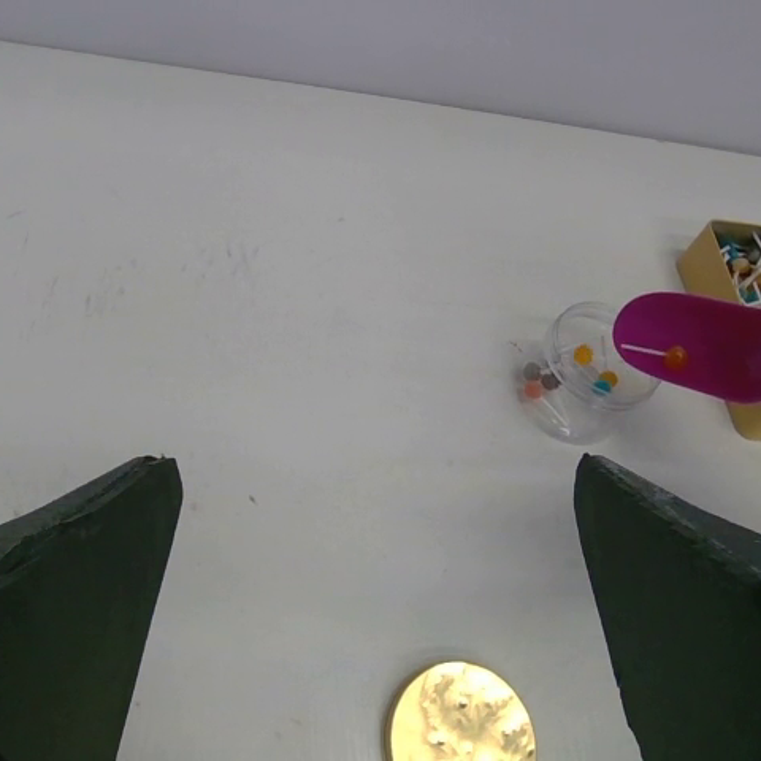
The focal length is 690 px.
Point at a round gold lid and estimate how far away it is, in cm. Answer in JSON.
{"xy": [457, 714], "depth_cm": 37.4}
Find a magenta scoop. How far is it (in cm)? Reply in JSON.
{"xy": [704, 341], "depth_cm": 42.6}
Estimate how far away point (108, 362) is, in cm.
46.0
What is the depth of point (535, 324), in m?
0.553
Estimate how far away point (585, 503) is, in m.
0.140
